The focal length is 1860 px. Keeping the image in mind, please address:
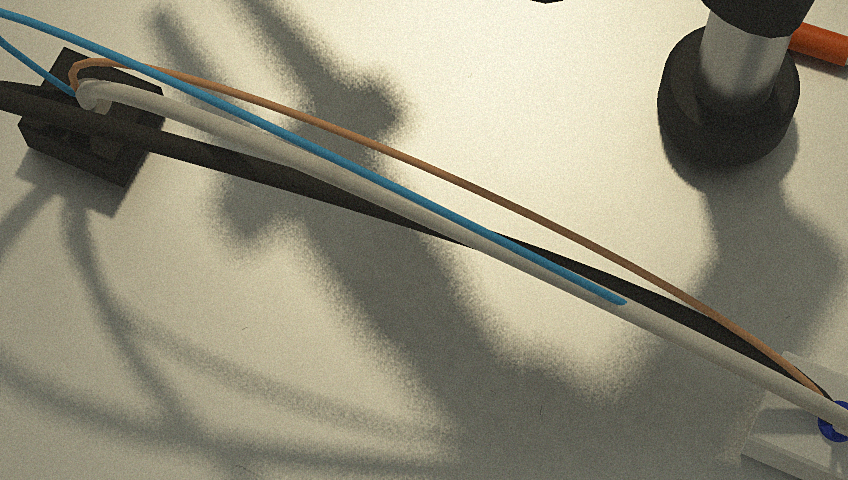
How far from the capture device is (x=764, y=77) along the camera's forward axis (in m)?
0.956

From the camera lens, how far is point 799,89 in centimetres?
100.2

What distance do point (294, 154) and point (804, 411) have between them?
29.7 cm

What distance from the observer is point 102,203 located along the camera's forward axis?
101.5 centimetres

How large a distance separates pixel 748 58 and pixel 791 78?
78 mm

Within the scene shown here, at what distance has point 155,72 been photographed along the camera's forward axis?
2.517 ft

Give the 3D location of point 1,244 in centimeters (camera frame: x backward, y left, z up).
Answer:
(-100.6, 22.9, -0.2)

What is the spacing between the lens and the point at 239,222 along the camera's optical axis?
3.313 ft

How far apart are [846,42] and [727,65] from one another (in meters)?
0.117

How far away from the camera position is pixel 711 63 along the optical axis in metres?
0.957

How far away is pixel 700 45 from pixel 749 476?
0.736 ft

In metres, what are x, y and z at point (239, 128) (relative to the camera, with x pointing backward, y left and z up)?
(-0.849, 0.084, 0.051)

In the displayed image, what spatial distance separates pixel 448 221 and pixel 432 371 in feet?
0.610

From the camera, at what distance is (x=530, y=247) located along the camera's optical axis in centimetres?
87.9

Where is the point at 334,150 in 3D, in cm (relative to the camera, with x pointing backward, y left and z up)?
(-102.5, 4.9, 4.9)

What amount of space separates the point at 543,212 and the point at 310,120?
185 mm

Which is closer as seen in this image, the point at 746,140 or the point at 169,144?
the point at 169,144

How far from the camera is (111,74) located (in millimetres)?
1008

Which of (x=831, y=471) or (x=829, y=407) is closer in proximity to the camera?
(x=829, y=407)

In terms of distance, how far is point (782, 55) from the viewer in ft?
3.104

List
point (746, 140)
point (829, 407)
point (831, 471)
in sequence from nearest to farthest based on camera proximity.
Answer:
point (829, 407) → point (831, 471) → point (746, 140)

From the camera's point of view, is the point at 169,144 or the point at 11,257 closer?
the point at 169,144

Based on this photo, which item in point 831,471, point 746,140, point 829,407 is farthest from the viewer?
point 746,140
